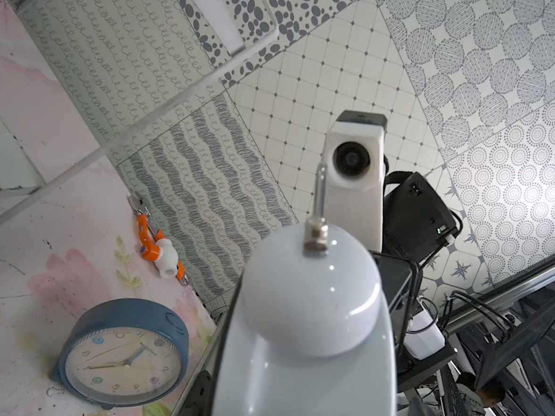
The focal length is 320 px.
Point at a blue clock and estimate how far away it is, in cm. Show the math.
Location: (122, 362)
Opposite edges: (103, 406), (150, 301)
Size in the image = √((150 − 103)² + (406 − 301)²) = 115 px
Physical size ≈ 13.3 cm
Depth = focal length × physical size ÷ size in the image = 320 × 13.3 ÷ 115 = 37.0 cm
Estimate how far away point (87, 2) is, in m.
0.634
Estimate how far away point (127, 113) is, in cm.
68.3
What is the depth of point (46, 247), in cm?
40.3
